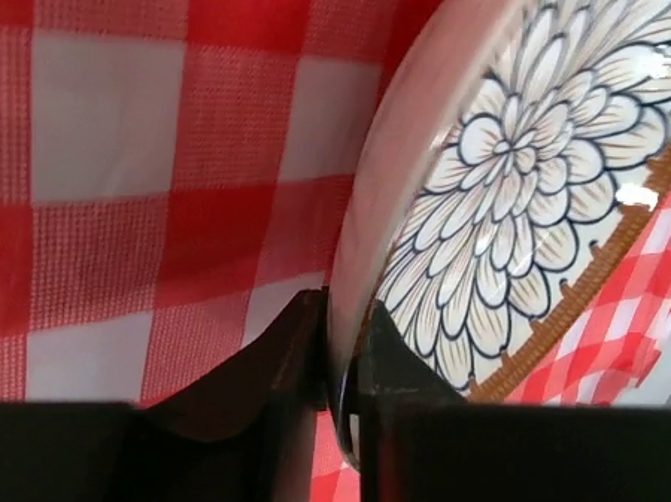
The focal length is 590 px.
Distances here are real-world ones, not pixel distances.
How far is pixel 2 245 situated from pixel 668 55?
0.211 meters

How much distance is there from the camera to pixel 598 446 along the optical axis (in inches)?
1.27

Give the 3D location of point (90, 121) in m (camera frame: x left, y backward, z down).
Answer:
(0.046, -0.112, -0.025)

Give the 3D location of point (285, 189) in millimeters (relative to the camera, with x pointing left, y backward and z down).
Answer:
(13, -152, -16)

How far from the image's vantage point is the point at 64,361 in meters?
0.139

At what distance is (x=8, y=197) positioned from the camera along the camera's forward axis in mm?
111

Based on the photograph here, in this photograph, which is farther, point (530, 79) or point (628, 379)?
point (628, 379)

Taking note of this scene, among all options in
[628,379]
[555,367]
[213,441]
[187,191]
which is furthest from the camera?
[628,379]

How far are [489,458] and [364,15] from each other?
0.416 feet

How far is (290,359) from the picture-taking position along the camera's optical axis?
10.1 centimetres

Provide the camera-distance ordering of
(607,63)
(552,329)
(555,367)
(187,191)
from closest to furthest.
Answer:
(187,191) < (607,63) < (552,329) < (555,367)

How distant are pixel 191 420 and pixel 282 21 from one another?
0.294 feet

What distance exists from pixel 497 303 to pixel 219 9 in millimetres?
151

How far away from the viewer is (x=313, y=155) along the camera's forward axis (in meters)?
0.152

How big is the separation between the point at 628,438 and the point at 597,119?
0.204 m

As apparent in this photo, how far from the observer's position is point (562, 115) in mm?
198

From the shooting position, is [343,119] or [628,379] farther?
[628,379]

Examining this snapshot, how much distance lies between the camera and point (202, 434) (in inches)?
2.49

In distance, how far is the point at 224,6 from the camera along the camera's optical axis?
117mm

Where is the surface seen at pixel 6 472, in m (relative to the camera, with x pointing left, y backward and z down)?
(0.018, -0.033, 0.012)

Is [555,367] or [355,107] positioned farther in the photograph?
[555,367]

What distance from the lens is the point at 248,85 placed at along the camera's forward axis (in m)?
0.130

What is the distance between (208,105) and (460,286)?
4.48 inches
